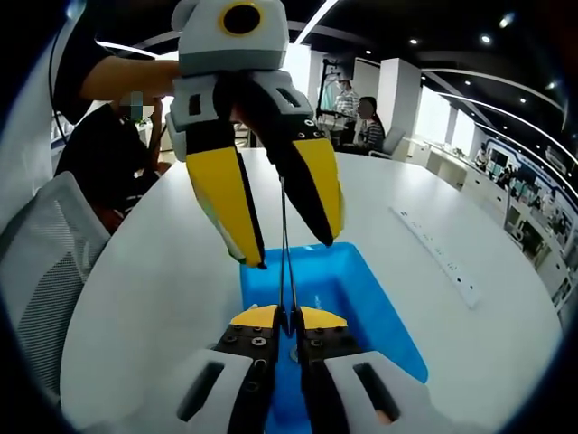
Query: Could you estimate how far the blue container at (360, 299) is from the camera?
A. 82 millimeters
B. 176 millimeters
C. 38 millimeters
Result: B. 176 millimeters
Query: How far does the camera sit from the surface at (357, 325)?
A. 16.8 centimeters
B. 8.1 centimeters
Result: A. 16.8 centimeters
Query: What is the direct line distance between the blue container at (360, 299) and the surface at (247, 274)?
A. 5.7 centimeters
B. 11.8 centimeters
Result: B. 11.8 centimeters
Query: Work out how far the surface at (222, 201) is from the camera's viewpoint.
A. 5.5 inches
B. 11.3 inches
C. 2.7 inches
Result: C. 2.7 inches
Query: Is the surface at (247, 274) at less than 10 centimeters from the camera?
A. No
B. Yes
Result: A. No
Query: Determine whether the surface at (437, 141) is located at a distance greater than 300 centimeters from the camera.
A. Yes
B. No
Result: A. Yes
